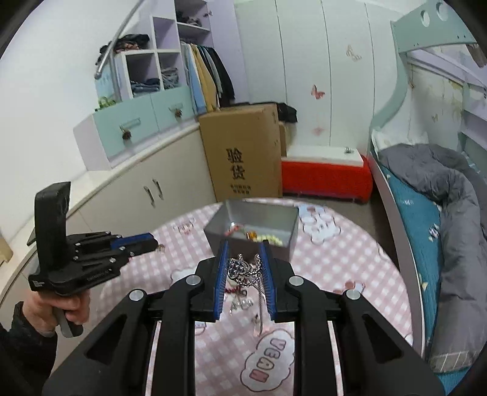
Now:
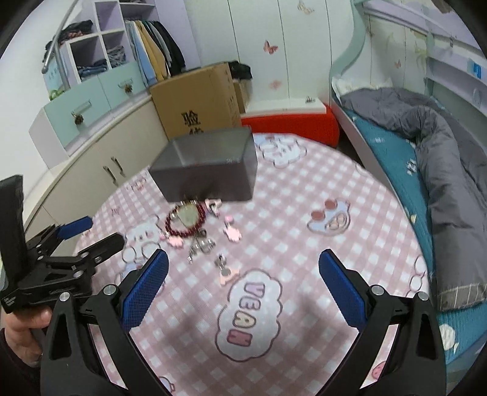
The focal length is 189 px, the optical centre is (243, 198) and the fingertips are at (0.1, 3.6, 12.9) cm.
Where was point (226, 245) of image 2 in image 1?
[261, 307]
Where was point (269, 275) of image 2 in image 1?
[290, 335]
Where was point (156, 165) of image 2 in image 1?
[210, 225]
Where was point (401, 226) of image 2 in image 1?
[400, 309]
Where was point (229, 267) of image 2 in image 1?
[262, 325]
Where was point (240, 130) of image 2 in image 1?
[289, 209]
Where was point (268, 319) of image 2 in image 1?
[283, 366]
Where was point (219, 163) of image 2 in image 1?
[270, 243]
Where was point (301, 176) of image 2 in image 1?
[332, 256]
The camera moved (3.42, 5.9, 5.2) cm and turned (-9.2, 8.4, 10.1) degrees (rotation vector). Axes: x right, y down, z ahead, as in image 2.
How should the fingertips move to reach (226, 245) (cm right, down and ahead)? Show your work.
In image 1: (261, 307)
Lens distortion: too large to triangulate
Estimated depth ≈ 21.7 cm
Right of the camera ≈ -2.0 cm
Down from the camera ≈ 5.6 cm
Offset = (right, down, depth) − fingertips = (-2.0, 5.6, 21.7) − (0.1, 3.6, 12.9) = (-2.1, 2.0, 8.8) cm
Between the fingers? no
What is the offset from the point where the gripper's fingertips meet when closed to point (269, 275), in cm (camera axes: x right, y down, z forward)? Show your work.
In image 1: (290, 335)
Lens distortion: too large to triangulate
Estimated depth ≈ 18.2 cm
Right of the camera ≈ 2.7 cm
Down from the camera ≈ 8.0 cm
Offset = (right, down, depth) − fingertips = (2.7, 8.0, 18.2) − (0.1, 3.6, 12.9) = (2.6, 4.4, 5.3) cm
Between the fingers? no
